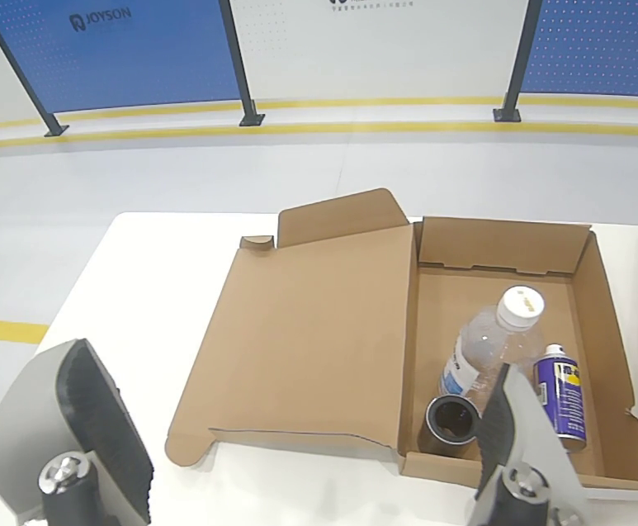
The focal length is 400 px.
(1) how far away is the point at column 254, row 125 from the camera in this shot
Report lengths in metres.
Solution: It's 2.597 metres away.
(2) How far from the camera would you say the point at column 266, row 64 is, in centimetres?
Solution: Approximately 245.7 centimetres.
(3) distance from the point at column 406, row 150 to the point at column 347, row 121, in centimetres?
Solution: Looks like 44.8 centimetres.
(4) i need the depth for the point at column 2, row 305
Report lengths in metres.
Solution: About 1.718 metres.
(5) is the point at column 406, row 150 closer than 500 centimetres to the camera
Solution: Yes
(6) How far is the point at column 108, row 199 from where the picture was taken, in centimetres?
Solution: That's 222.0 centimetres.
